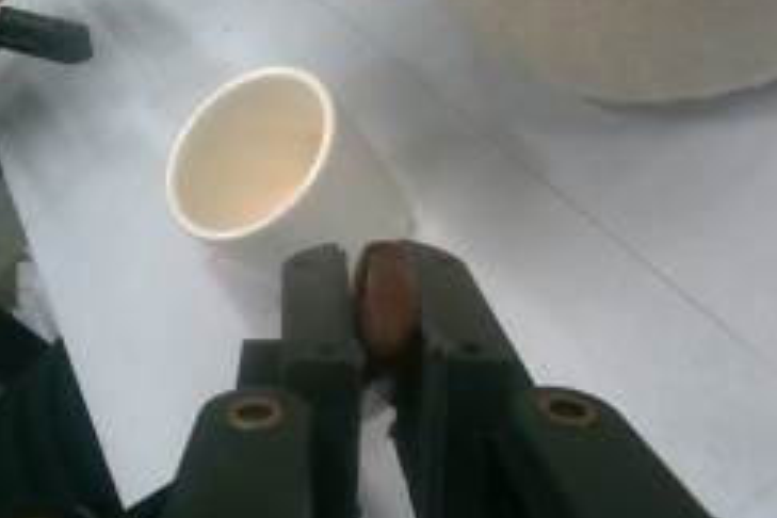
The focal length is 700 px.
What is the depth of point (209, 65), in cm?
36.3
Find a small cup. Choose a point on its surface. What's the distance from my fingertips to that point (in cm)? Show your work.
Where the fingertips would meet: pixel (360, 301), depth ~ 11.2 cm
Small cup: pixel (279, 135), depth ~ 25.1 cm
Forward = object depth - fingertip depth = 25.1 - 11.2 = 13.9 cm
Right of the fingertips ~ -1.8 cm
Down from the fingertips ~ -5.2 cm
Distance = sqrt(forward**2 + right**2 + down**2) = sqrt(13.9**2 + (-1.8)**2 + (-5.2)**2) = 14.9 cm
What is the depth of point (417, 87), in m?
0.286
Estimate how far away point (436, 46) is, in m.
0.290
